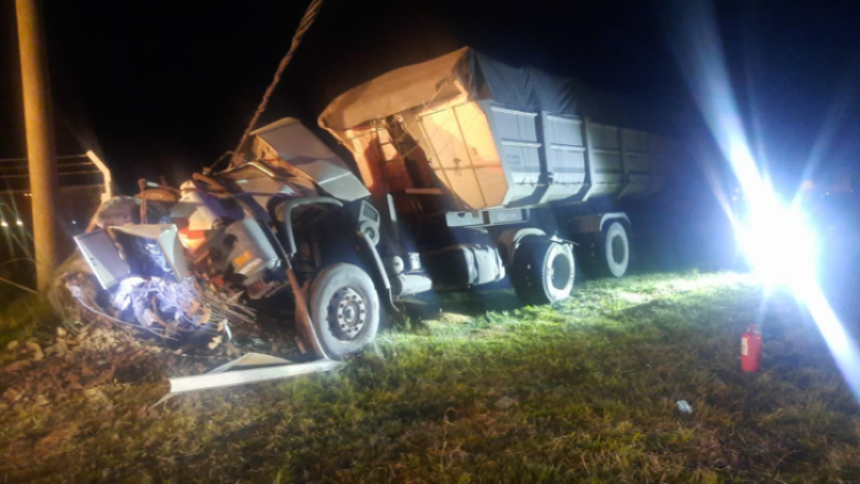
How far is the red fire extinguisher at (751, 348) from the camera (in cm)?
472.3
